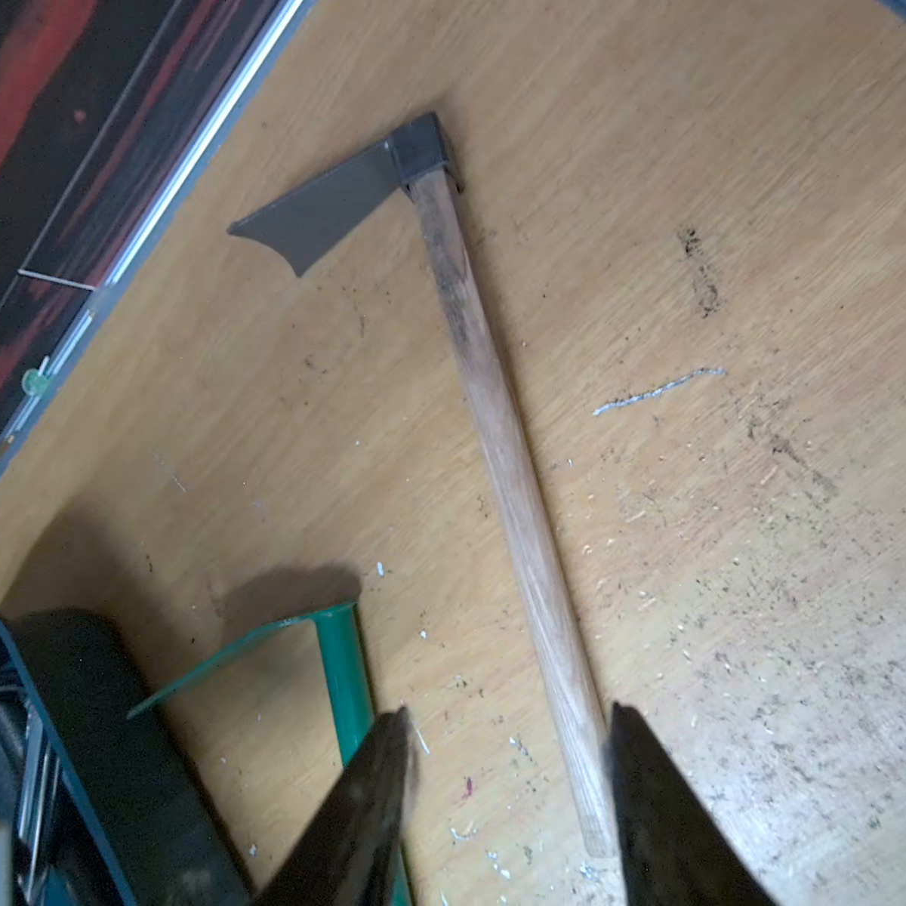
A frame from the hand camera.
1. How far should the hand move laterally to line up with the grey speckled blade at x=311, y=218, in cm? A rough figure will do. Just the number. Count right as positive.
-11
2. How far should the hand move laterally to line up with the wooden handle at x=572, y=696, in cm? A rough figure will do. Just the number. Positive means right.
+4
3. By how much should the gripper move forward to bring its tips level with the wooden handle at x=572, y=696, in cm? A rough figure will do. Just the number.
11
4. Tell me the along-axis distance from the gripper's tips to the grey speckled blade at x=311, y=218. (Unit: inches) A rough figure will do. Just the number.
10
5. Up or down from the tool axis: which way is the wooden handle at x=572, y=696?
down
